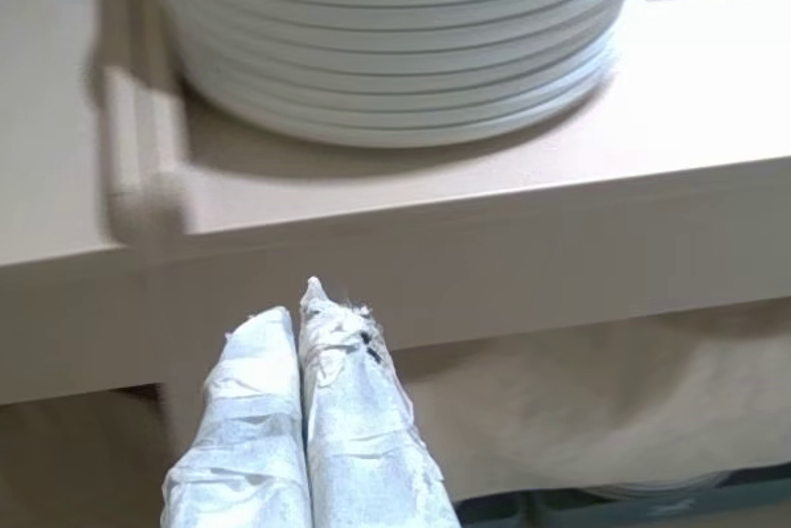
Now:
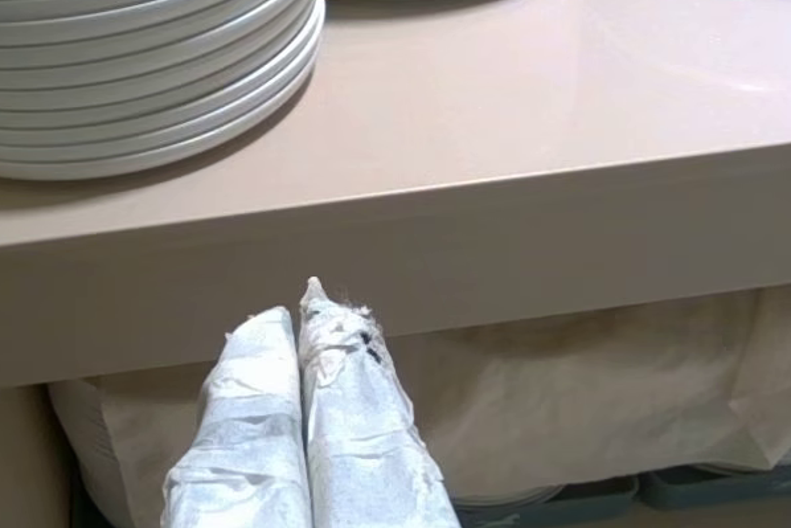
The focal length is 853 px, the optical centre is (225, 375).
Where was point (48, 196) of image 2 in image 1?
[391, 164]
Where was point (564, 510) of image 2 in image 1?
[732, 495]
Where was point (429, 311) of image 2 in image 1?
[740, 283]
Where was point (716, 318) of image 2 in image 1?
out of view
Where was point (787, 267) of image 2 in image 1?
out of view
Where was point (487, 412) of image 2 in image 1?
[692, 394]
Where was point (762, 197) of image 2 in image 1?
out of view
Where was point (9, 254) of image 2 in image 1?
[366, 221]
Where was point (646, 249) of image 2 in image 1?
out of view
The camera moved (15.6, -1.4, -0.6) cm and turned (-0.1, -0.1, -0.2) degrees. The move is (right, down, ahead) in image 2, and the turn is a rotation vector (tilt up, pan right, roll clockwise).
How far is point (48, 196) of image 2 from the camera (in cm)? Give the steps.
Match in image 1: (391, 164)
Lens distortion: small
Corrected for the turn = (391, 164) rotated by (0.1, 0.1, 0.2) degrees = (393, 163)
Disparity in x = 393 - 48 = 345 px
Pixels from centre = 393 - 225 = 168 px
Depth = (focal length * move right - pixels from centre * move ahead) / disparity = (853 * 15.6 - 168 * (-0.6)) / 345 = (13306.8 - (-100.8)) / 345 = 13407.6 / 345 = 38.9 cm
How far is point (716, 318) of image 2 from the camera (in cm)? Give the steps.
Match in image 1: out of view, so can't triangulate
Estimated depth ~ 61.7 cm
